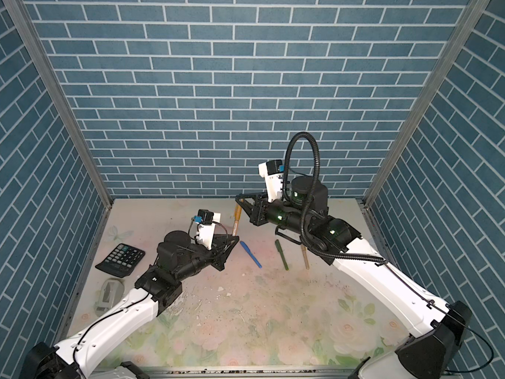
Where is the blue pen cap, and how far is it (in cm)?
(244, 245), 107.8 cm
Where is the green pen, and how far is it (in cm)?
(284, 260), 103.5 cm
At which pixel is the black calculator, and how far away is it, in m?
(121, 261), 1.006 m
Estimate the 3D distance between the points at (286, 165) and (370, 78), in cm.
55.7
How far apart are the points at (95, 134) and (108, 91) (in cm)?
18.9
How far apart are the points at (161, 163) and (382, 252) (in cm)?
96.7
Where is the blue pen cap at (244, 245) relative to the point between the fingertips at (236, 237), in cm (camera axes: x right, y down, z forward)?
4.1, 4.9, 34.5
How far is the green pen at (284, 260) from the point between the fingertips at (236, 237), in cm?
37.1
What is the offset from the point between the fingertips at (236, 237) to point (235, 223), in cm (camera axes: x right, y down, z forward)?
-0.4, -3.8, -2.4
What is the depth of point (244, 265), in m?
1.025
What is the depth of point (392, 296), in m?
0.459
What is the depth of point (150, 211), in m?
1.211
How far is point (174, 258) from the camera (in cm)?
56.2
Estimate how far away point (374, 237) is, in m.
1.142
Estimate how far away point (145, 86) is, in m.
0.884
